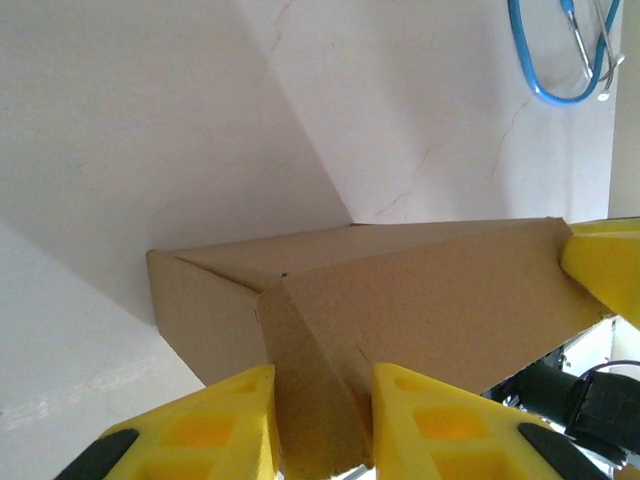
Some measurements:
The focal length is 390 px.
Query: If I drew a straight line from point (353, 445) to point (174, 233), how long would it be, in mm?
Result: 179 mm
Query: Quick one: depth of point (275, 288), in mm?
Result: 101 mm
Query: How much greater is the camera distance to point (540, 22) than to point (466, 239), in mm?
Result: 281 mm
Query: Which of point (173, 296) and point (353, 445) is the camera farther from?
Result: point (173, 296)
